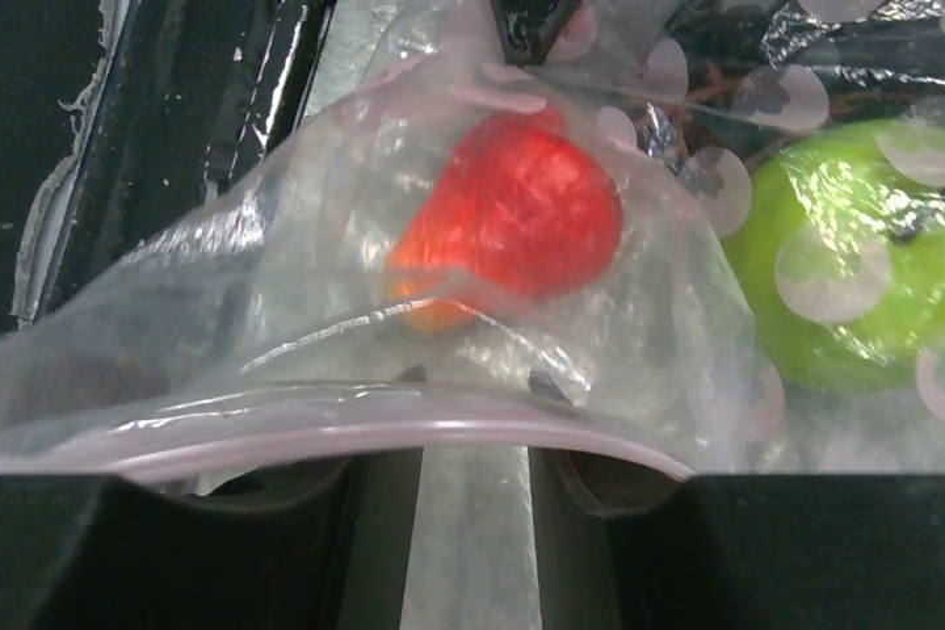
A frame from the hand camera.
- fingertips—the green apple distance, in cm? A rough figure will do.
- Around 11 cm to the green apple.
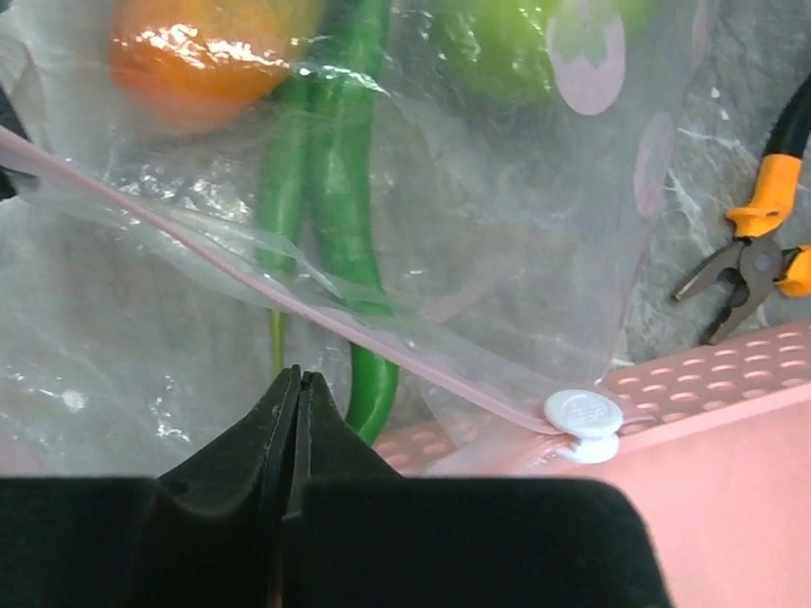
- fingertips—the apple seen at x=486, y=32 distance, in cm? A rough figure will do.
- Around 16 cm to the apple seen at x=486, y=32.
